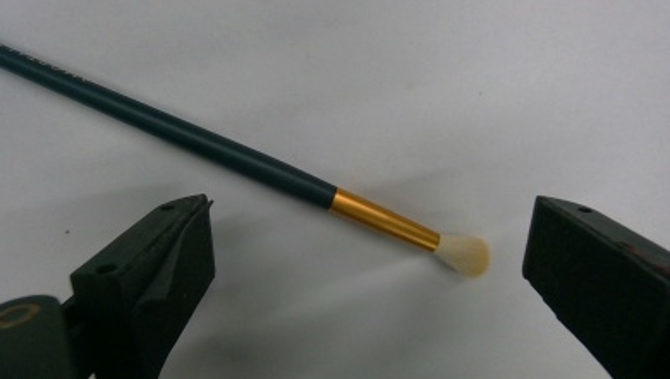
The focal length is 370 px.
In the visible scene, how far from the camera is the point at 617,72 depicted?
0.129 meters

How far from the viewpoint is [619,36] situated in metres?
0.129

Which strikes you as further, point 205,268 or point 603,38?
point 603,38

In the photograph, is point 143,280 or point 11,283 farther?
point 11,283

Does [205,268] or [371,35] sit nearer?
[205,268]

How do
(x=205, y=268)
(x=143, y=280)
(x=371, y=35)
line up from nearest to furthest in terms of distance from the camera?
(x=143, y=280) → (x=205, y=268) → (x=371, y=35)

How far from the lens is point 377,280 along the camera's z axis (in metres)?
0.117

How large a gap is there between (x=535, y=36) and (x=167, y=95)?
11.7 cm

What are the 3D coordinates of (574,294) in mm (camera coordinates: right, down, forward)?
(51, 22, 79)

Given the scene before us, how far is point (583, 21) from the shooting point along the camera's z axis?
0.126 metres

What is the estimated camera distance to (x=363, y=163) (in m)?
0.115

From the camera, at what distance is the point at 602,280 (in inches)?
2.80

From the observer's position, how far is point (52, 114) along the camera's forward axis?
0.100m

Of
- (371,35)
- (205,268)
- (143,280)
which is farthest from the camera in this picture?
(371,35)

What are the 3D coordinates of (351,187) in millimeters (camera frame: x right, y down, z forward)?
(5, -1, 115)

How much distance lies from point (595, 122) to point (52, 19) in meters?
0.169

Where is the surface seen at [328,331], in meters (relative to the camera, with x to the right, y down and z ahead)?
(-0.002, 0.044, 0.115)

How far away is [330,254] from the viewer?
0.377 ft

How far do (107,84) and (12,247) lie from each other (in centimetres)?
5.1

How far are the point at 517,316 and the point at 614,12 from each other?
109mm

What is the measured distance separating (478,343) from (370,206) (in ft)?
0.200

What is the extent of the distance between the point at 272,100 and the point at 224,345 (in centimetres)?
7.4

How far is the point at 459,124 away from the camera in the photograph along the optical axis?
0.120 meters
